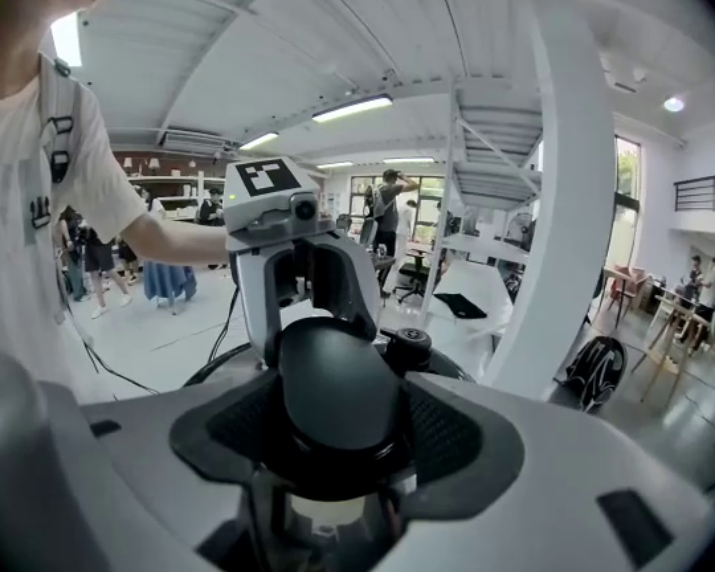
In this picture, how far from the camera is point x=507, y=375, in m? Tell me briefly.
The distance between the lens and point x=507, y=375 is 0.74 m.

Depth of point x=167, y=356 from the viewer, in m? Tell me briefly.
Point x=167, y=356 is at a depth of 1.24 m.

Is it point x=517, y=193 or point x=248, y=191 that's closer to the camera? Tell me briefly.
Out of point x=517, y=193 and point x=248, y=191, closest to the camera is point x=248, y=191.

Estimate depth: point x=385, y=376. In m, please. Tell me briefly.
The range from the camera to point x=385, y=376 is 0.09 m.

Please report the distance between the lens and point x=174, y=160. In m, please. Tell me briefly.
Point x=174, y=160 sits 2.94 m from the camera.

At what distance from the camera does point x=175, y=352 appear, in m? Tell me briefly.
Measured from the camera, point x=175, y=352 is 1.31 m away.

